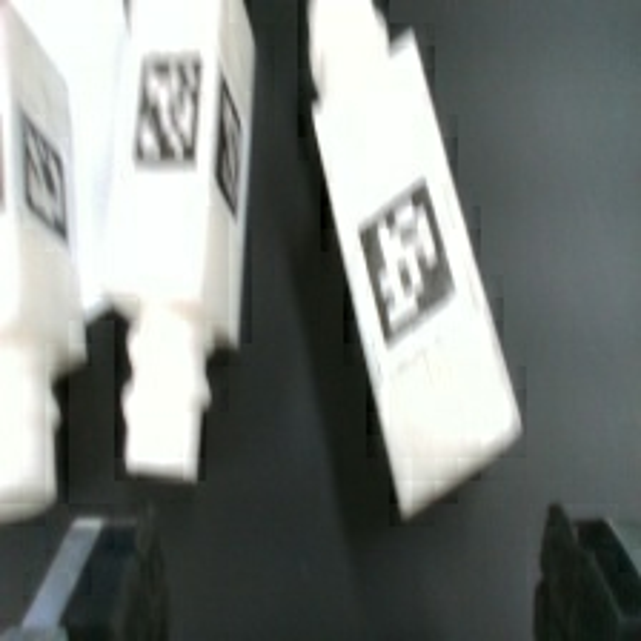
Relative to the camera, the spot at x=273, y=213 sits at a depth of 15.6 centimetres.
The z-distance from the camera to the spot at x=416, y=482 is 11.0 centimetres.
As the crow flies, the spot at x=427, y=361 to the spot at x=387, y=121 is 3.8 centimetres.
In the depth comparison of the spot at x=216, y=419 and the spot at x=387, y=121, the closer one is the spot at x=387, y=121.
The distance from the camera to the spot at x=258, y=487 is 14.1 centimetres.
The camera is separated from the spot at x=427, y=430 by 10.9 centimetres.
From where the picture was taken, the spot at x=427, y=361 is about 11.1 centimetres away.
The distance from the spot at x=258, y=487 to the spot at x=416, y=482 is 5.4 centimetres.
